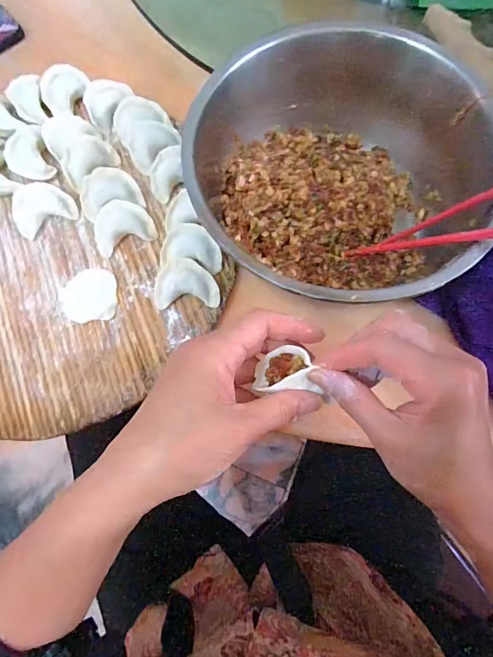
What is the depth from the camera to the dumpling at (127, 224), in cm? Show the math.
Opposite edges: (95, 240), (151, 218)
Physical span across the view ≈ 5.8 cm
Span in the image = √((151 − 95)² + (240 − 218)²) = 60 px
Focal length ≈ 380 px
Distance = focal length × physical span / span in the image = 380 × 5.8 / 60 = 36.7 cm
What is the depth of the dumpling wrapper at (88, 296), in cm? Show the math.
Opposite edges: (58, 296), (117, 296)
Physical span across the view ≈ 5.4 cm
Span in the image = 117 − 58 = 59 px
Distance = focal length × physical span / span in the image = 380 × 5.4 / 59 = 34.8 cm
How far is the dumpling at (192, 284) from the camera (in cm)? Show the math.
Opposite edges: (153, 290), (219, 289)
Physical span across the view ≈ 5.9 cm
Span in the image = √((219 − 153)² + (290 − 289)²) = 66 px
Distance = focal length × physical span / span in the image = 380 × 5.9 / 66 = 34.0 cm
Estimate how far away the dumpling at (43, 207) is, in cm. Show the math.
Opposite edges: (14, 224), (73, 198)
Physical span across the view ≈ 6.1 cm
Span in the image = √((73 − 14)² + (224 − 198)²) = 64 px
Distance = focal length × physical span / span in the image = 380 × 6.1 / 64 = 36.2 cm
